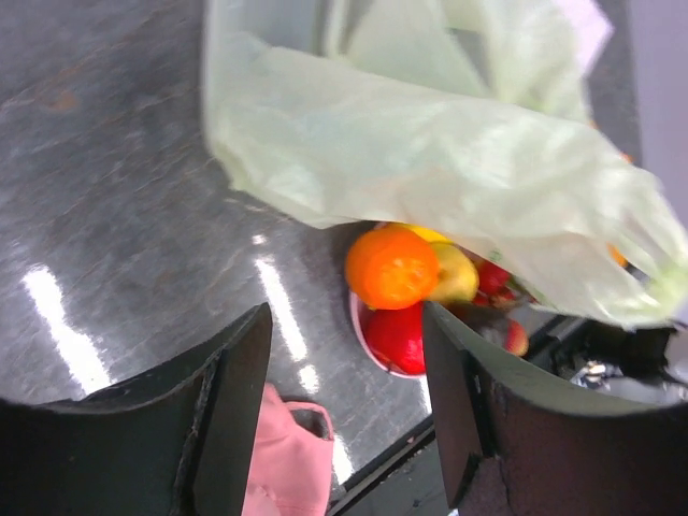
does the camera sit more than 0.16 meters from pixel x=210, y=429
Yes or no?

No

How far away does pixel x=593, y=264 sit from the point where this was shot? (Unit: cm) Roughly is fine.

30 centimeters

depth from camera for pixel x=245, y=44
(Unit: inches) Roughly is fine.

13 inches

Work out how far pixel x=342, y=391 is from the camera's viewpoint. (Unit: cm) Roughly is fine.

46 centimeters

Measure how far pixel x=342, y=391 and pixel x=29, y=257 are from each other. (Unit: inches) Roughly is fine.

12 inches

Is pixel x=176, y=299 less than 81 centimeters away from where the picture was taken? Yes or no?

Yes

